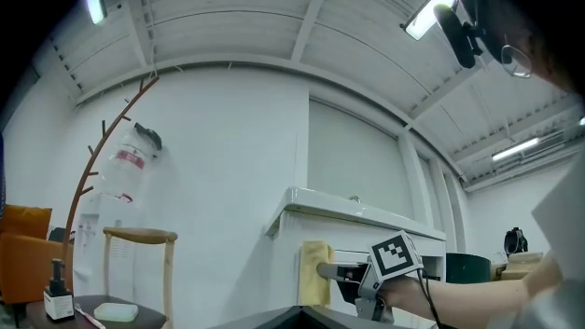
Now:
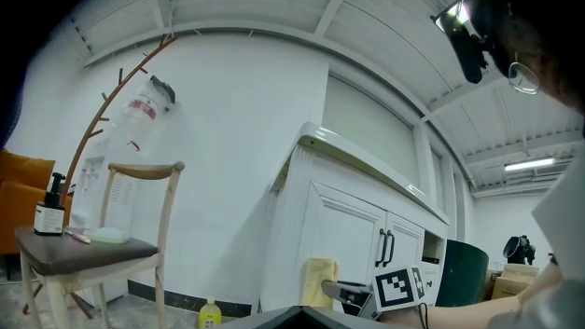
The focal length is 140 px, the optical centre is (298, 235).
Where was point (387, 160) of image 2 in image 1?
[376, 177]
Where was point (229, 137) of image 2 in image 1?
[219, 182]
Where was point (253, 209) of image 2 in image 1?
[250, 253]
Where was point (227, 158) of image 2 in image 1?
[219, 205]
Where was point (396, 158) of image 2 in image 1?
[385, 173]
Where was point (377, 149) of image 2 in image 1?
[365, 168]
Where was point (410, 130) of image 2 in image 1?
[395, 141]
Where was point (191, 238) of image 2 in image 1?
[194, 287]
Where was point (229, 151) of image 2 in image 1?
[220, 197]
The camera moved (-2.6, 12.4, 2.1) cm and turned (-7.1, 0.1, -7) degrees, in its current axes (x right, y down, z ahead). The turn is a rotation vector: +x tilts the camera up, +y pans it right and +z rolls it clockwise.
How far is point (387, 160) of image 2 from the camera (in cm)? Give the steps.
Match in image 1: (376, 177)
Lens distortion: too large to triangulate
Estimated depth ≈ 130.3 cm
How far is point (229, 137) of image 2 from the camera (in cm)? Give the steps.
Match in image 1: (219, 182)
Lens distortion: too large to triangulate
Estimated depth ≈ 71.5 cm
